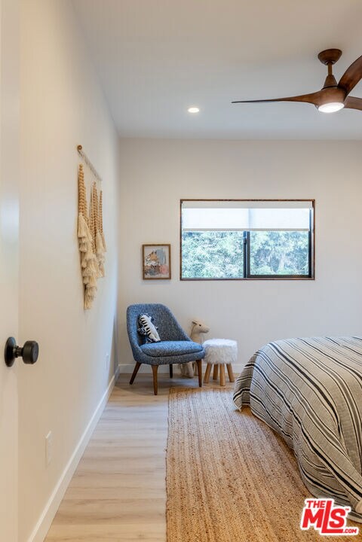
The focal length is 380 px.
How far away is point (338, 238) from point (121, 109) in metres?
2.87

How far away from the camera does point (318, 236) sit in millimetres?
4590

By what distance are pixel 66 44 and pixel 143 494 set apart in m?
2.48

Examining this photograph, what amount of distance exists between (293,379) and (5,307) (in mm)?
1907

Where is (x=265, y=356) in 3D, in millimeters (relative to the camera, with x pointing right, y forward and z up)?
(652, 2977, -664)

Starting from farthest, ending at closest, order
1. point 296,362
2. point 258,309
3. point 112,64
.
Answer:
point 258,309 → point 112,64 → point 296,362

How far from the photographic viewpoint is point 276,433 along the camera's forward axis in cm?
274

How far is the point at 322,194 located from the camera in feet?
15.0

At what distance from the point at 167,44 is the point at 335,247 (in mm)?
3038

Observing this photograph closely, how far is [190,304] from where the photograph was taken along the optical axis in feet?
14.9

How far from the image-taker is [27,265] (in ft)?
4.91

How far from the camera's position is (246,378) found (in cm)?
324

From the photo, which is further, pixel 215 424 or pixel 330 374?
pixel 215 424

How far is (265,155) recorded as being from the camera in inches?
180

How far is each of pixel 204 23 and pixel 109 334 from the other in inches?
107

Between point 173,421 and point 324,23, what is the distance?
297 centimetres

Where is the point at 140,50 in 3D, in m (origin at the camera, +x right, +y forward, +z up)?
(-0.29, 2.72, 1.56)

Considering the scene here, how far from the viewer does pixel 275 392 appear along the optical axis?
2.59 m

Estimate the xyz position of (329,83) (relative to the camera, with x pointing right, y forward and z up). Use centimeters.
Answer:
(98, 254, 124)

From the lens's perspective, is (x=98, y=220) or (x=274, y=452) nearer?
(x=274, y=452)

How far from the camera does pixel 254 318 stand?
4547mm

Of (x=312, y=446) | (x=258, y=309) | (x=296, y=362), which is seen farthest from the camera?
(x=258, y=309)

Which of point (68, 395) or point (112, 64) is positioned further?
point (112, 64)
